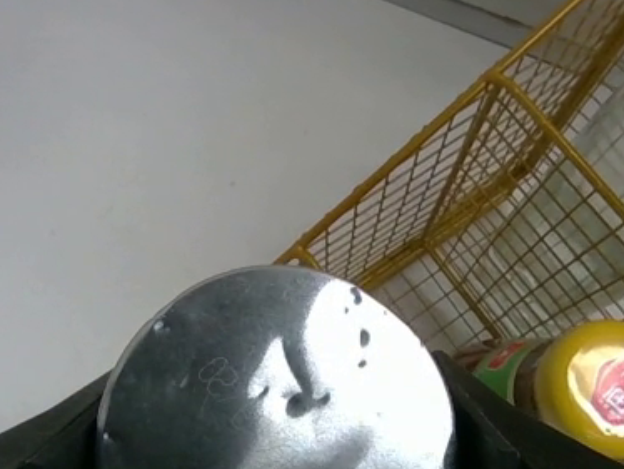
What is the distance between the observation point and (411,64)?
0.440 meters

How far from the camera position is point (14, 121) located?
0.435 m

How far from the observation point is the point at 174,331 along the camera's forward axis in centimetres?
10.5

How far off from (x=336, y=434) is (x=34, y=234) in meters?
0.357

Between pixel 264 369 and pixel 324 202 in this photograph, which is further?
pixel 324 202

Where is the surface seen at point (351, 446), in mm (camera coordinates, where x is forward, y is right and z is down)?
(99, 6, 32)

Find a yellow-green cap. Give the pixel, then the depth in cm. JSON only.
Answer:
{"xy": [623, 386], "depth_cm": 15.0}

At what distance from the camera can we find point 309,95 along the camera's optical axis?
0.434 meters

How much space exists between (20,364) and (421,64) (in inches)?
12.28

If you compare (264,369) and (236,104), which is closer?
(264,369)

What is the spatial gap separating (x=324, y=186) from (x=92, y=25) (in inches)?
7.75

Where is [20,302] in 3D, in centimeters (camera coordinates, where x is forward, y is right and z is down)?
(39.4, -17.6, 4.1)

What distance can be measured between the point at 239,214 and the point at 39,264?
0.126 m

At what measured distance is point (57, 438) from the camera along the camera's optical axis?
0.305ft

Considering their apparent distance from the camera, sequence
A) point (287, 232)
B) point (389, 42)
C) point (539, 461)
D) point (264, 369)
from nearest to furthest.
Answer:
1. point (539, 461)
2. point (264, 369)
3. point (287, 232)
4. point (389, 42)

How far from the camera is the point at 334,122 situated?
1.403ft

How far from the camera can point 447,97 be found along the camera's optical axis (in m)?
0.431

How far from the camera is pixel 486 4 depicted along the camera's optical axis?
461 millimetres
